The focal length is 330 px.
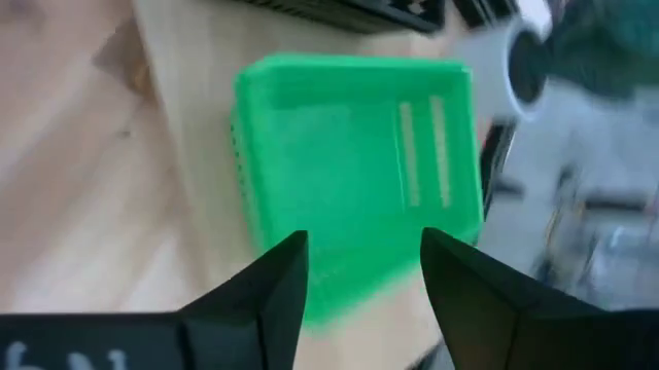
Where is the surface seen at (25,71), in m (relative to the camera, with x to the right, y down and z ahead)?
(-0.161, -0.061, 0.175)

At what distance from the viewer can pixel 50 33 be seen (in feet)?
0.591

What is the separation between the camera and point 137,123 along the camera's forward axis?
0.676 feet

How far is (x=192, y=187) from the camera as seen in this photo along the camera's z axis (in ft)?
0.640

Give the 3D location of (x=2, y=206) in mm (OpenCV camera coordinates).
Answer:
(-169, 10, 171)

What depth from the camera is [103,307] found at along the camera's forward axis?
198 mm

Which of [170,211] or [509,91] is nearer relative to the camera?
[170,211]

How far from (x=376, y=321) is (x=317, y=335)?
0.196ft

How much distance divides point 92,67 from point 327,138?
0.147 m

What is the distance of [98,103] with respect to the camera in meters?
0.194

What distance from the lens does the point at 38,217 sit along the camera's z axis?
180 millimetres

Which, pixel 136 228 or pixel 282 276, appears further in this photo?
pixel 136 228

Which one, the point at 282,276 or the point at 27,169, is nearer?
the point at 282,276

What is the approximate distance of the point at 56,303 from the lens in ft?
0.608

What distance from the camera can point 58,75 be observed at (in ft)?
0.598

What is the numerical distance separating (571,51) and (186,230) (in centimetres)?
34.8

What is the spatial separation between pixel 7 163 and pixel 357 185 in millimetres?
203

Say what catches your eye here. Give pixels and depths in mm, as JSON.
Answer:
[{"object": "green basket", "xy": [356, 154], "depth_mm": 248}]
